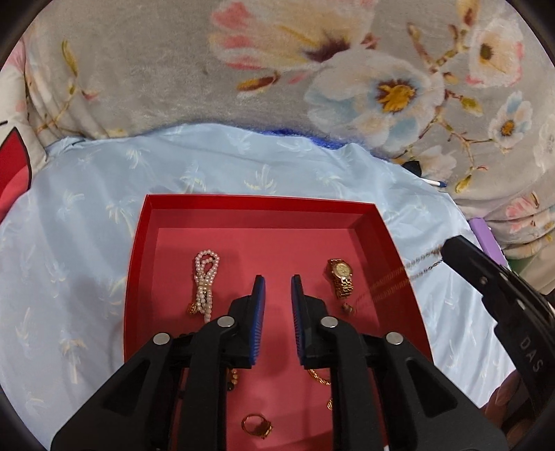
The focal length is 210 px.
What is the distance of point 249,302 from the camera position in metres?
0.09

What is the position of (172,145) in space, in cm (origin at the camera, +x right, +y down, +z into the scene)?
(-14.3, -10.8, 24.9)

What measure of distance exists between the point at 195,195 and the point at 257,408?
187 mm

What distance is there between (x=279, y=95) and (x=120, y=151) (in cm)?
23.5

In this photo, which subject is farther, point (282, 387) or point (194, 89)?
point (194, 89)

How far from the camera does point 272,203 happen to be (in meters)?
0.20

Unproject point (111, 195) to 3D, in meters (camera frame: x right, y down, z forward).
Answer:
(-0.190, -0.034, 0.187)

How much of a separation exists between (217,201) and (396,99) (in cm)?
28.7

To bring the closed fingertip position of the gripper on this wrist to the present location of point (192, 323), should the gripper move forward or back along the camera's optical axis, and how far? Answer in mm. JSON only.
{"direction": "forward", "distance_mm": 22}

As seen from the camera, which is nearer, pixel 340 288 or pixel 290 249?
pixel 340 288

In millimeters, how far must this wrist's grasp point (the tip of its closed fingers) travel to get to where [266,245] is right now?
88

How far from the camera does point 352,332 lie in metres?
0.07

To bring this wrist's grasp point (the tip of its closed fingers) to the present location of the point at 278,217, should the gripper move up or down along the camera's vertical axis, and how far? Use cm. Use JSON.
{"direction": "up", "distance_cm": 4.3}

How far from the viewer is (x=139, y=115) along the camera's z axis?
238mm

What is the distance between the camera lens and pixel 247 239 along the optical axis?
0.702 feet

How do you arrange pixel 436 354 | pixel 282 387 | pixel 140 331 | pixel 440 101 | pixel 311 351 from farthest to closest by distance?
pixel 440 101, pixel 436 354, pixel 282 387, pixel 140 331, pixel 311 351

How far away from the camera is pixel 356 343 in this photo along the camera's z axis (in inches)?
2.47

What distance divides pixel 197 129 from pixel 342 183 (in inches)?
8.59

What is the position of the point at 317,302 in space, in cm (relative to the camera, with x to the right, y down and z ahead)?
(1.8, 3.5, 9.2)

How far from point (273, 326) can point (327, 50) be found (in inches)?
11.94

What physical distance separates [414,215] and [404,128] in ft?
0.49

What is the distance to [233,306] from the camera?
9.2 cm

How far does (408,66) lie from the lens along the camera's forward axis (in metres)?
0.18

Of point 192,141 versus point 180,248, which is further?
point 192,141

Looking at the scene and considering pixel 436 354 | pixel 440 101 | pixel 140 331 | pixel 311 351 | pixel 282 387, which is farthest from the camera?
pixel 440 101

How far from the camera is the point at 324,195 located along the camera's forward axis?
9.61 inches

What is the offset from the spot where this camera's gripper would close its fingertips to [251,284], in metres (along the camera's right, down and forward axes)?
(-0.024, 0.019, 0.058)
